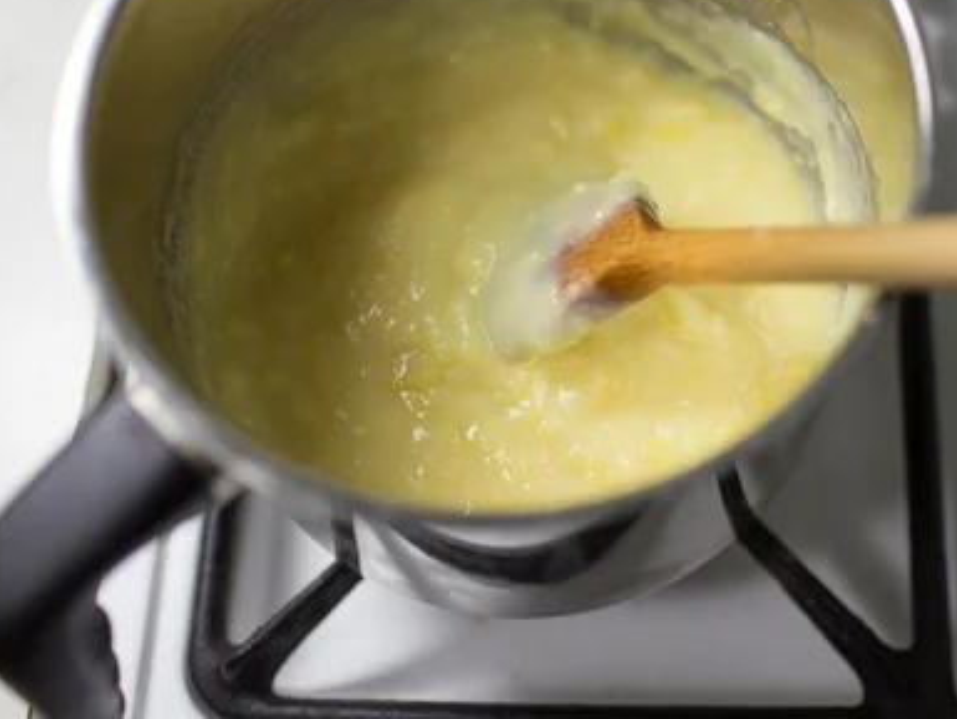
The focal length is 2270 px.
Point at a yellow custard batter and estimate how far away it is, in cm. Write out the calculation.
Location: (456, 187)
Opposite edges: (177, 252), (868, 207)
Apparent size = √((868 - 177)² + (252 - 207)²) = 692 px
Physical size ≈ 18.9 cm
Depth = focal length × physical size / apparent size = 2270 × 18.9 / 692 = 62.0 cm
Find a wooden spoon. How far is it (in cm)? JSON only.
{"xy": [945, 252], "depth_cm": 42.8}
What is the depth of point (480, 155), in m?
0.639
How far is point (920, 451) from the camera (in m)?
0.565
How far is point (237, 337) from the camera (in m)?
0.592
